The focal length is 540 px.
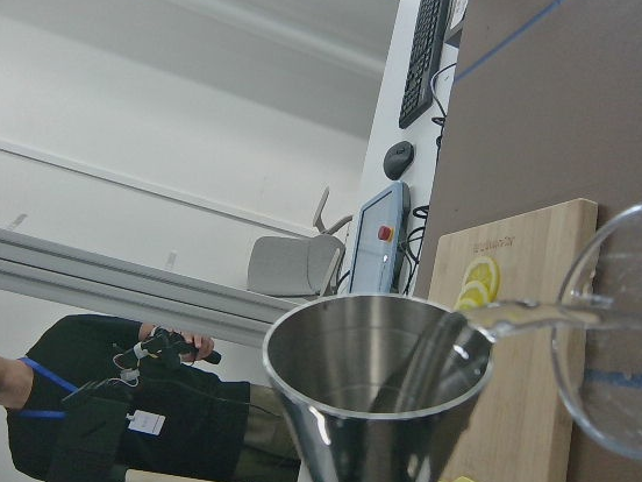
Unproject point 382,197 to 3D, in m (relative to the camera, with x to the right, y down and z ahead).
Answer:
(0.132, -0.094, 1.166)

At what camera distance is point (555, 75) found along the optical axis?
0.540 meters

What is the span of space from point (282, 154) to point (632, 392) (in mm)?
2478

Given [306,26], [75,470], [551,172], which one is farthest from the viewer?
[306,26]

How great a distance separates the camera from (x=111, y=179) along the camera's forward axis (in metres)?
2.500

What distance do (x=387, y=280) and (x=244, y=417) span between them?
0.800 m

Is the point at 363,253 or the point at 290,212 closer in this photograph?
the point at 363,253

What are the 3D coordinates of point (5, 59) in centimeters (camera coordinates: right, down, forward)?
(-143.0, -82.0, 244.9)

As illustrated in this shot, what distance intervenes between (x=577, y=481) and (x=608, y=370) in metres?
0.082

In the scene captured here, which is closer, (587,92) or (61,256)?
(587,92)

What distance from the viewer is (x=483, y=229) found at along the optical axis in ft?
1.841

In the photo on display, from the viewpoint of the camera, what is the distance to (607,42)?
0.474 metres

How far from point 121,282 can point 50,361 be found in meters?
1.226

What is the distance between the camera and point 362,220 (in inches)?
49.77

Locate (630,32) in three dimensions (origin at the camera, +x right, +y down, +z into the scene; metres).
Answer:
(0.263, -0.177, 0.450)

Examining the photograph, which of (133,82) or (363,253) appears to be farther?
(133,82)

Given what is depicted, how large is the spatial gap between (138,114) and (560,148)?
2.401 m

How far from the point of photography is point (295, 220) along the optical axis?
8.903 feet

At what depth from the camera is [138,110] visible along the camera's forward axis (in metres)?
2.581

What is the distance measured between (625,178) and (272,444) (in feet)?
4.560

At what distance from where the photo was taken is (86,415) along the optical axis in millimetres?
1136

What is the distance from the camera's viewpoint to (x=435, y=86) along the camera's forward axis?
112.5cm

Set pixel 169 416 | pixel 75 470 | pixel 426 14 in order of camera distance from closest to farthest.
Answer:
pixel 75 470 → pixel 426 14 → pixel 169 416
